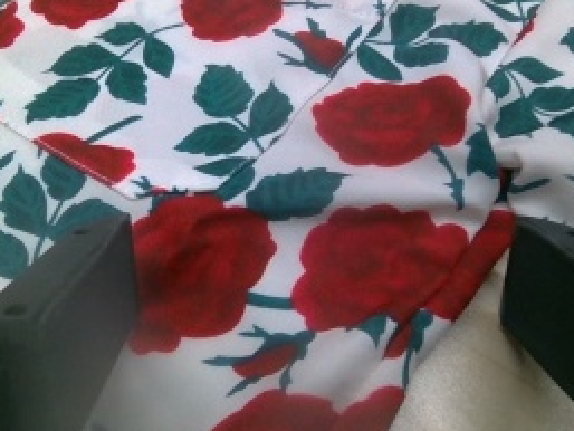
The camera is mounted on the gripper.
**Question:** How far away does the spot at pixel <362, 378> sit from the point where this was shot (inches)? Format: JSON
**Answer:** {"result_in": 3.5}

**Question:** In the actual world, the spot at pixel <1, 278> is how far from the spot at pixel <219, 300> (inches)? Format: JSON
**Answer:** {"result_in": 1.9}

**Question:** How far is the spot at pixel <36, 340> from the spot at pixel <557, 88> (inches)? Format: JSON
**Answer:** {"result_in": 4.9}

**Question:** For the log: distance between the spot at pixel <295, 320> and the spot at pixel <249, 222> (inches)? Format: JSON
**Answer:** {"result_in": 0.9}

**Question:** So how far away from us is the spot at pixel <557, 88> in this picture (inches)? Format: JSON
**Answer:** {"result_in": 4.7}

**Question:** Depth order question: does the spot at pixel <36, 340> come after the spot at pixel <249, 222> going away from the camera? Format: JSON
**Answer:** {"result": false}

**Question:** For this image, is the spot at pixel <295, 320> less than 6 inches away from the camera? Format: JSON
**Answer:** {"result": true}

